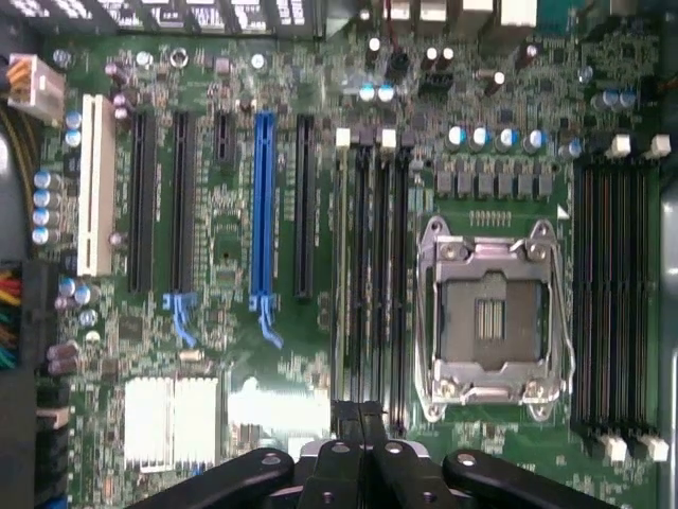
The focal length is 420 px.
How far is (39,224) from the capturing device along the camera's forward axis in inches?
7.95

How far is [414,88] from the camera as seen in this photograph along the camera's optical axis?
0.216m

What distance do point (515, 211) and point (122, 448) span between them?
0.770ft

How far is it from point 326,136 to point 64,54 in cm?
14.1

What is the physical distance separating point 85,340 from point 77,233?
0.054 metres

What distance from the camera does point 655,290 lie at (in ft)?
0.710

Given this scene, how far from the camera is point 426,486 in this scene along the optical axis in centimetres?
8.2

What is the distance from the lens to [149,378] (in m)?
0.209

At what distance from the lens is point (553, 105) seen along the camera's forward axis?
217 millimetres

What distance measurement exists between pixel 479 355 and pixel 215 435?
0.448ft

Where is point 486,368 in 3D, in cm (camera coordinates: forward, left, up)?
(21.1, -7.5, -5.5)

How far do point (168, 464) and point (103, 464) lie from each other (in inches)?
1.49

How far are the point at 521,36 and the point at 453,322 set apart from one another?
14.2 cm

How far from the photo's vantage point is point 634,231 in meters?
0.215

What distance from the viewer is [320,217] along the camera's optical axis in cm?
21.3

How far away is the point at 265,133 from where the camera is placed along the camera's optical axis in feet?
0.680

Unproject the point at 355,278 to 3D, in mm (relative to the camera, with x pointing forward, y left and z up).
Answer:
(212, -9, -10)

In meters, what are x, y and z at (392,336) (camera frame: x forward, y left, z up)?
(0.212, -0.028, -0.039)
